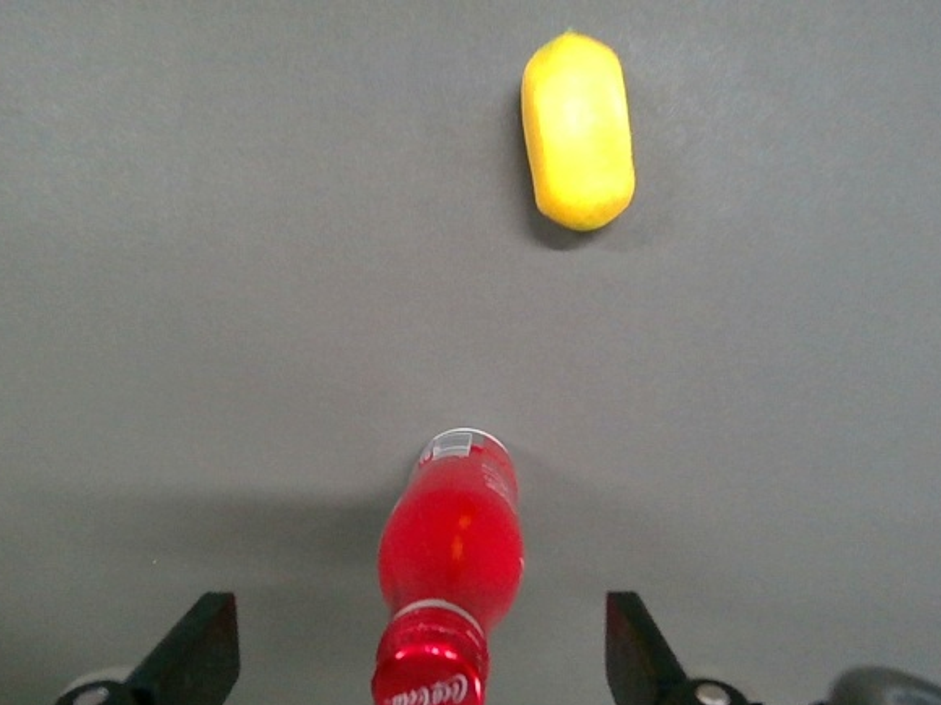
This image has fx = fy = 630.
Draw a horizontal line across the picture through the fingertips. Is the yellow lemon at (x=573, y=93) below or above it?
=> above
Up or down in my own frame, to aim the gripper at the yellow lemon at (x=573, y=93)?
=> up
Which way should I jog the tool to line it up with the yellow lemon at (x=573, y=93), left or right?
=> right
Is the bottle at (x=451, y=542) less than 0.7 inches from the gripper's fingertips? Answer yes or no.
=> no
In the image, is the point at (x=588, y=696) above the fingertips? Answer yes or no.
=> no
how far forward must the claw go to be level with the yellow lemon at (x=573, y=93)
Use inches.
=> 5
